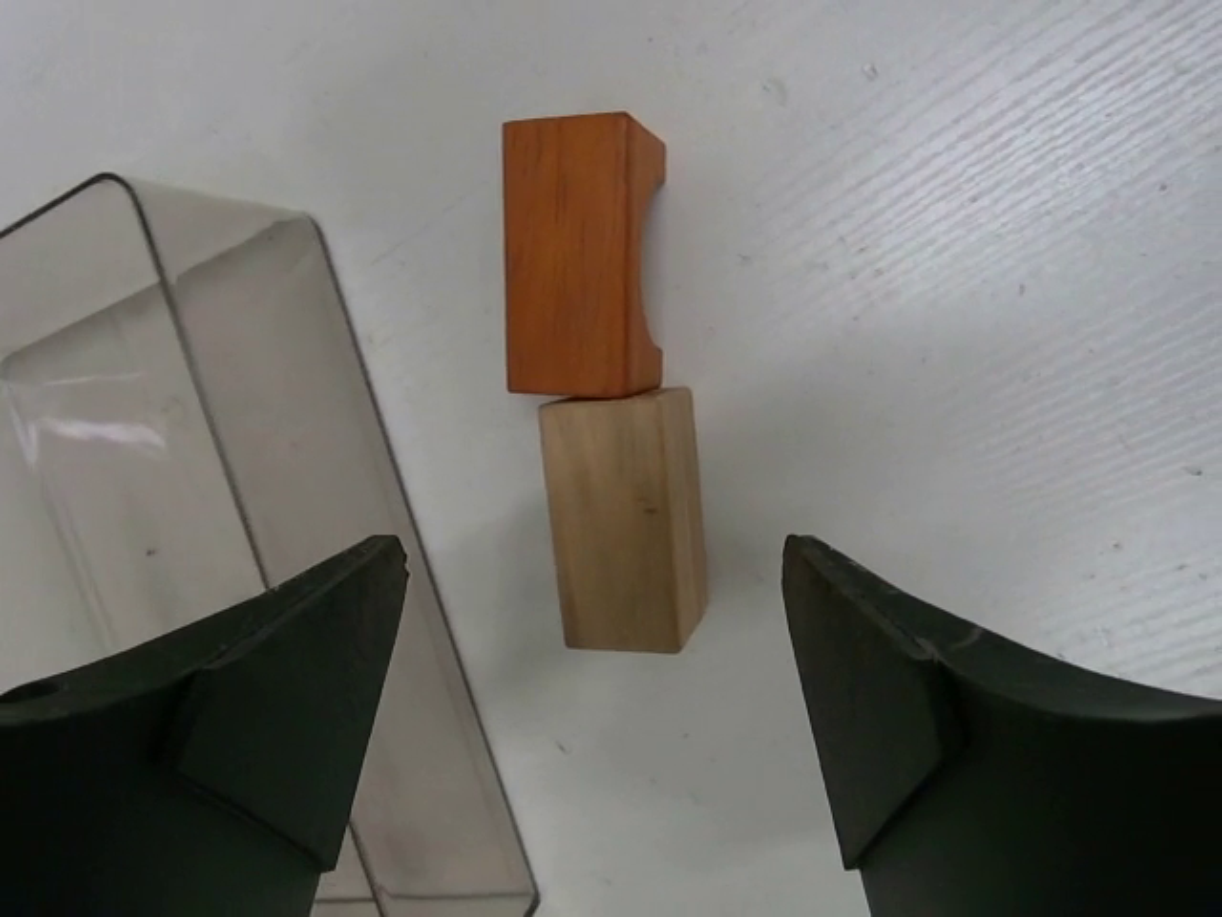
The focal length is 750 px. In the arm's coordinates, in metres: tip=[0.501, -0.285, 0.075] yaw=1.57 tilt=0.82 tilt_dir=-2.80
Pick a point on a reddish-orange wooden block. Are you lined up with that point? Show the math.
Reddish-orange wooden block: at (583, 172)
Spot straight below the gripper: (622, 529)
Gap right in the picture ≈ -0.006 m
Gap up in the picture ≈ 0.077 m
Picture right, in the arm's axes = (cos(yaw), sin(yaw)) = (cos(1.57), sin(1.57)) = (0.001, 1.000)
Picture up, in the arm's axes = (-sin(yaw), cos(yaw)) = (-1.000, 0.001)
Move = gap right × picture right + gap up × picture up = -0.006 × (0.001, 1.000) + 0.077 × (-1.000, 0.001) = (-0.077, -0.006) m
New position = tip + move = (0.501, -0.285) + (-0.077, -0.006) = (0.424, -0.291) m
Distance to move = √((-0.077)² + (-0.006)²) = 0.077 m
Lined up (within 0.02 m)? 0.077 ≥ 0.02, so no
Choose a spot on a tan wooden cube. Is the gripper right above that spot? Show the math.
Tan wooden cube: at (621, 469)
Spot straight below the gripper: (622, 529)
Gap right in the picture ≈ 0.000 m
Gap up in the picture ≈ 0.014 m
Picture right, in the arm's axes = (cos(yaw), sin(yaw)) = (cos(1.57), sin(1.57)) = (0.001, 1.000)
Picture up, in the arm's axes = (-sin(yaw), cos(yaw)) = (-1.000, 0.001)
Move = gap right × picture right + gap up × picture up = 0.000 × (0.001, 1.000) + 0.014 × (-1.000, 0.001) = (-0.014, 0.000) m
New position = tip + move = (0.501, -0.285) + (-0.014, 0.000) = (0.487, -0.285) m
Distance to move = √((-0.014)² + 0.000²) = 0.014 m
Lined up (within 0.02 m)? 0.014 < 0.02, so yes
